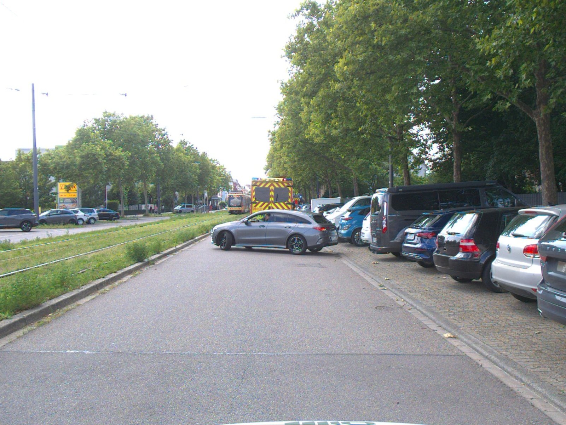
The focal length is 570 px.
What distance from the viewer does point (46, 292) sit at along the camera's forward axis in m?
8.19

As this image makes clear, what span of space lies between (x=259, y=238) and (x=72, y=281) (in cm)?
1024

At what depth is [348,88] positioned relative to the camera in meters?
20.5

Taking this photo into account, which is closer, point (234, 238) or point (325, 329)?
point (325, 329)

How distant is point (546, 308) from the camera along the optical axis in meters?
6.03

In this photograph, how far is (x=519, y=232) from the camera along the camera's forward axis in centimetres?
815

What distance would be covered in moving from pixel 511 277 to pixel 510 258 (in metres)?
0.29

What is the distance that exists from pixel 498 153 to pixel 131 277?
2071cm

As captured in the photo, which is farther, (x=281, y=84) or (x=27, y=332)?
(x=281, y=84)

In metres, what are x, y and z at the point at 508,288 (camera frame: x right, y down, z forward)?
(3.38, 1.08, 8.49)

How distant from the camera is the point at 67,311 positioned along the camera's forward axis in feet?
27.0

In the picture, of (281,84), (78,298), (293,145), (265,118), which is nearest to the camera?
(78,298)

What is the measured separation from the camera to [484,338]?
6766 millimetres

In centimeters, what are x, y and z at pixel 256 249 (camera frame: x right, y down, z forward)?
(-95, 128, 2067)

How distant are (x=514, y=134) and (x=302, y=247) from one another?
15485mm

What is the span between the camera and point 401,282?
38.2 feet

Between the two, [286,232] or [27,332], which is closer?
[27,332]

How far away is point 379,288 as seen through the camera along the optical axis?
1121cm

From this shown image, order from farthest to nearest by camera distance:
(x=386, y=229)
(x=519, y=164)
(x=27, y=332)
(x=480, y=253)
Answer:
(x=519, y=164), (x=386, y=229), (x=480, y=253), (x=27, y=332)

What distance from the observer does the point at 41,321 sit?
7.72m

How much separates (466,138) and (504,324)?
92.0ft

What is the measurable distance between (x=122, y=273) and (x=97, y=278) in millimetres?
945

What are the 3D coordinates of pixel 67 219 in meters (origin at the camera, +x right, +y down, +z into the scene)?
(-18.95, 0.56, 50.73)
